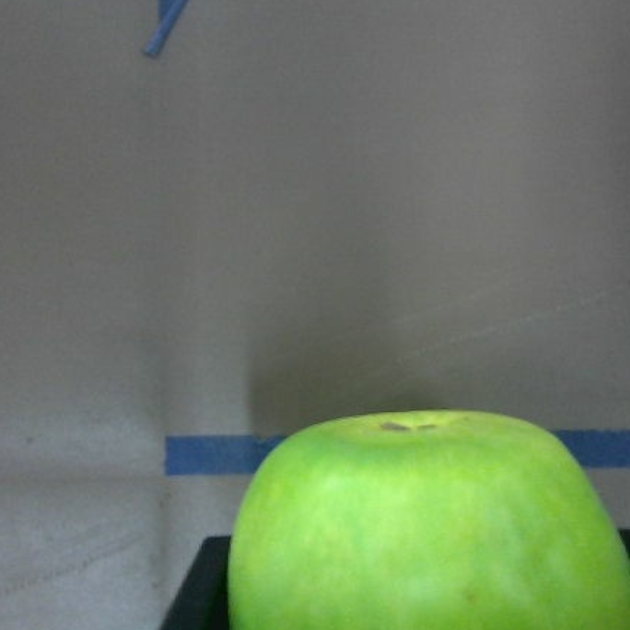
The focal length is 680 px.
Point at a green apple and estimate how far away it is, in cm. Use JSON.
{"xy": [433, 543], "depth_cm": 11.4}
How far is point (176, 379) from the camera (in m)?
0.17
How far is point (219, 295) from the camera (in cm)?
17.1
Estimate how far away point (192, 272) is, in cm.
17.0
